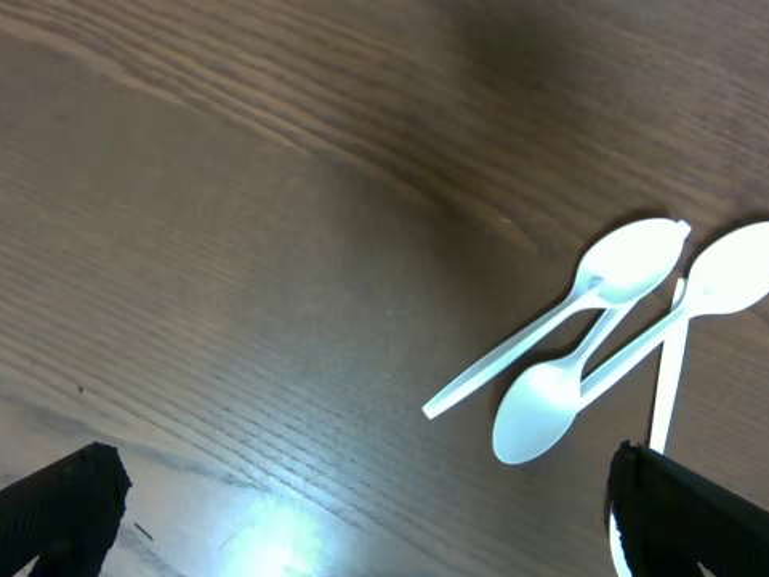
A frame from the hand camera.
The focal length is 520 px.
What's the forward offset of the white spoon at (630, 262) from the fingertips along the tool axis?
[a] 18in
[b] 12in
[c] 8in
c
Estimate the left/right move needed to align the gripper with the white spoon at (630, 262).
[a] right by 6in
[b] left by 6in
a
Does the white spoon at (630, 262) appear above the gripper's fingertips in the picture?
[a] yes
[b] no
a
